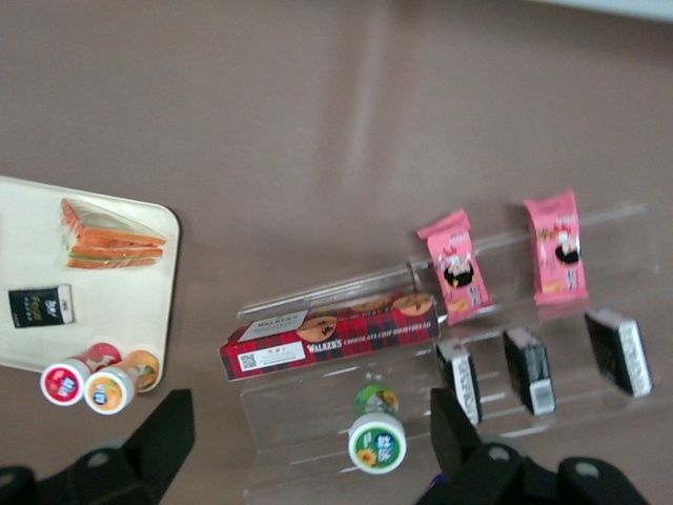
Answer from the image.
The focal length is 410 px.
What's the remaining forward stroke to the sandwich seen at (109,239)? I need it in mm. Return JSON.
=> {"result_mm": 335}
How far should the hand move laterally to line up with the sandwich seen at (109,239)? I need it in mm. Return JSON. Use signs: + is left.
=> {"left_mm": 270}
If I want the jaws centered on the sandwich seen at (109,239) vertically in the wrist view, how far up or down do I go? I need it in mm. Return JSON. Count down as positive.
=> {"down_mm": -27}
